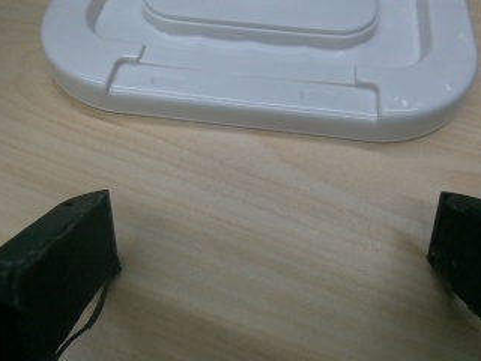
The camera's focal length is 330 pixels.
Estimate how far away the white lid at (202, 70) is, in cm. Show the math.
Actual size ≈ 15.0 cm
Edges: (54, 70), (475, 70)
Apparent size = 475 − 54 = 421 px
Depth = focal length × actual size ÷ apparent size = 330 × 15.0 ÷ 421 = 11.8 cm
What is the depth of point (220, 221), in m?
0.103
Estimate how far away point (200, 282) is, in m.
0.094
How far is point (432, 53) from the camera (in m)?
0.119
